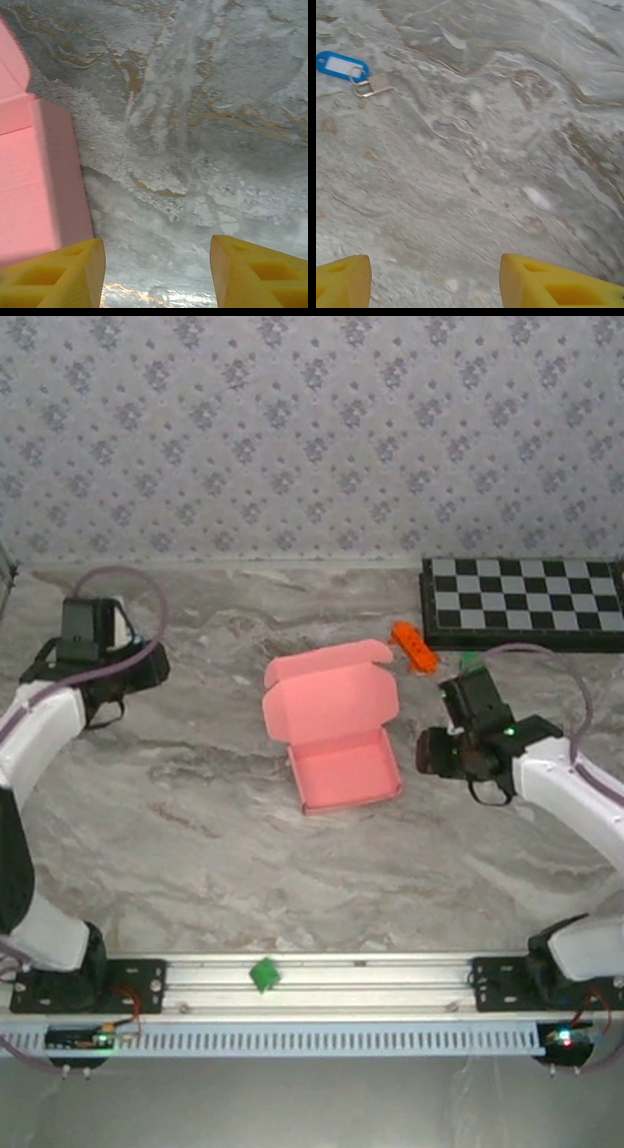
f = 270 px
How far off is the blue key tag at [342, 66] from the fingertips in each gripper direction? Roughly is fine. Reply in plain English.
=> Getting the fingertips onto the blue key tag at [342, 66] requires moving 0.08 m to the left, 0.05 m up and 0.19 m forward.
